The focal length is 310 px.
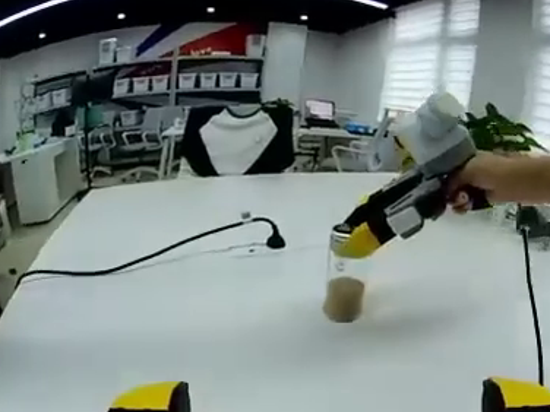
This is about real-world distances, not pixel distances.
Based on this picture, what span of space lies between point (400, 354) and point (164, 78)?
16.815 ft

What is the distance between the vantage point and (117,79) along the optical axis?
14.049 feet

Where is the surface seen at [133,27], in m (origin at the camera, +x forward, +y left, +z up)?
(4.259, 2.577, 3.110)

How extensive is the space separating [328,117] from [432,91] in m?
1.241

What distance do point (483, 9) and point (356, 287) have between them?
130.64 inches

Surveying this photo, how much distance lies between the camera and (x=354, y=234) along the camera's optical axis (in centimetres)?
31.5

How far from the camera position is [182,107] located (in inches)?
171.89

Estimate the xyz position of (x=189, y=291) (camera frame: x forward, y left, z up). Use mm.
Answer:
(445, 134, -124)

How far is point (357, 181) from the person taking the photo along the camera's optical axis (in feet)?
3.660

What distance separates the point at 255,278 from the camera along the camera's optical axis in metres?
0.482

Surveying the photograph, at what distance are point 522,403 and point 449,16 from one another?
3.802m

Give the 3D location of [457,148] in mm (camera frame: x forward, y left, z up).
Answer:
(255, -170, 61)

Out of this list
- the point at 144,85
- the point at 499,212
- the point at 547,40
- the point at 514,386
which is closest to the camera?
the point at 514,386

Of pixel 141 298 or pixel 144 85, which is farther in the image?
pixel 144 85

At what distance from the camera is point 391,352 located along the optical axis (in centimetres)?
31.9

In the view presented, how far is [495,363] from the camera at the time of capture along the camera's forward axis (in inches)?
10.83

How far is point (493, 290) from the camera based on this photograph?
436mm

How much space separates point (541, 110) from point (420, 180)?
246.9cm

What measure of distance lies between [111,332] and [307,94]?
538.4cm

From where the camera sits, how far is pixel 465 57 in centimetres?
244.4

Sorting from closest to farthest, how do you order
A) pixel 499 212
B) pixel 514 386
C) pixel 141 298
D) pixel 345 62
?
pixel 514 386 < pixel 141 298 < pixel 499 212 < pixel 345 62

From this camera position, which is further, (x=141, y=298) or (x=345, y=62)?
(x=345, y=62)
